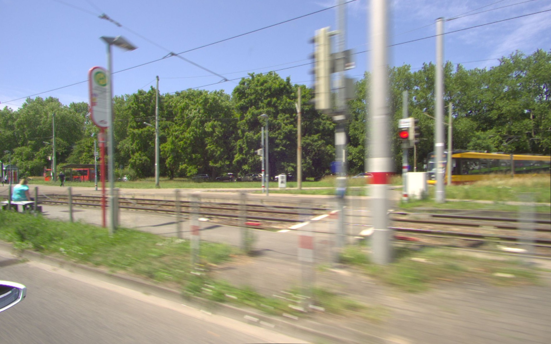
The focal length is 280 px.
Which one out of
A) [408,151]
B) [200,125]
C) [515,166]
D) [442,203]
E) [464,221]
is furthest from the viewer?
[408,151]

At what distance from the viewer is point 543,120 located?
159 ft

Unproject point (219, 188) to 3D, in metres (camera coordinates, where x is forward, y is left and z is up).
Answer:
(26.69, 5.36, -0.99)

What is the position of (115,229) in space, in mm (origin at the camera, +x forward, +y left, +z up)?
(5773, 3284, -1030)

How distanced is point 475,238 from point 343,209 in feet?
12.6

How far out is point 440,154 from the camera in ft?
37.0

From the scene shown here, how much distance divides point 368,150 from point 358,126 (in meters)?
8.59

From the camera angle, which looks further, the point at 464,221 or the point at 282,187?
the point at 282,187

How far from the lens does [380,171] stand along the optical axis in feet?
13.1

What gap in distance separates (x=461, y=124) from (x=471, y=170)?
35924mm

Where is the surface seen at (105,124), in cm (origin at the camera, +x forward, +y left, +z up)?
(681, 411, 122)

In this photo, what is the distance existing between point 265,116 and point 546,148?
219 ft

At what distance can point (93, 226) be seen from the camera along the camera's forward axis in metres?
6.55

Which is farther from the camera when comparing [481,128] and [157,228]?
[481,128]

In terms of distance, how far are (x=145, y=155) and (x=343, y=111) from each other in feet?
154

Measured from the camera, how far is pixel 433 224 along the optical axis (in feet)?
27.0

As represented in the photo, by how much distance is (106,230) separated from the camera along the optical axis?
577 centimetres

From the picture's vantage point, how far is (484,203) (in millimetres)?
11914

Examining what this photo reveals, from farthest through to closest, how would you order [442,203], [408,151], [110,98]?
[408,151]
[442,203]
[110,98]

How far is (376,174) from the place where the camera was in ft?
13.2

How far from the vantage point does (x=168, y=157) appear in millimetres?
50616

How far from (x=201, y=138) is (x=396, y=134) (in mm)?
35859

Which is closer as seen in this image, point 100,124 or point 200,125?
point 100,124
